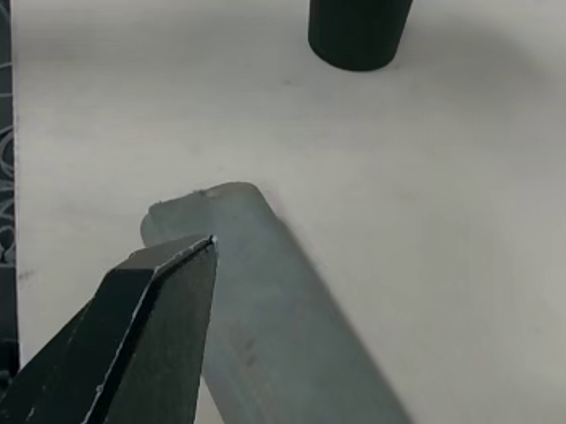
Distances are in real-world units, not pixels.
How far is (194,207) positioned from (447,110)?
0.18m

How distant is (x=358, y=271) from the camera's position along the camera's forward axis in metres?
0.30

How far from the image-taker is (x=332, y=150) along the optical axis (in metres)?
0.35

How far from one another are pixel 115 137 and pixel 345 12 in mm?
155

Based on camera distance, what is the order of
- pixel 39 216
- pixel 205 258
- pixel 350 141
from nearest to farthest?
pixel 205 258, pixel 39 216, pixel 350 141

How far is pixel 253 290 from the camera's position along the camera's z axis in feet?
0.88

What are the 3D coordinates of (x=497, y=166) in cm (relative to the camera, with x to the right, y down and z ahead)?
(12.2, -2.5, 35.6)

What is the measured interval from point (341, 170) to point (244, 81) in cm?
9.0

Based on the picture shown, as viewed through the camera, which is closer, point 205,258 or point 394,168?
point 205,258

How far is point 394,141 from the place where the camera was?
1.194 ft

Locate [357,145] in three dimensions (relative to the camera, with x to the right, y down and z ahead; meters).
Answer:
(0.042, -0.037, 0.358)

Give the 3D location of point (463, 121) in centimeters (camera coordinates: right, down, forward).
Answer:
(11.0, -5.4, 38.1)

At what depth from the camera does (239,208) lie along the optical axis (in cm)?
29.5

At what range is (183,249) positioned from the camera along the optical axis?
9.4 centimetres

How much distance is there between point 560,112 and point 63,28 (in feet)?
1.06

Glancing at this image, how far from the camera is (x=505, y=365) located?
0.889 feet

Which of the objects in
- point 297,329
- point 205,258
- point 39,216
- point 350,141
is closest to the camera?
point 205,258

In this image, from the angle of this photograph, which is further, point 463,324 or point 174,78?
point 174,78

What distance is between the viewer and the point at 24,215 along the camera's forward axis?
0.31 metres

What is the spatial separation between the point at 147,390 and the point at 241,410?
0.18 metres

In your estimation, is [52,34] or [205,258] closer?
[205,258]

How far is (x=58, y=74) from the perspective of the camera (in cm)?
37.8
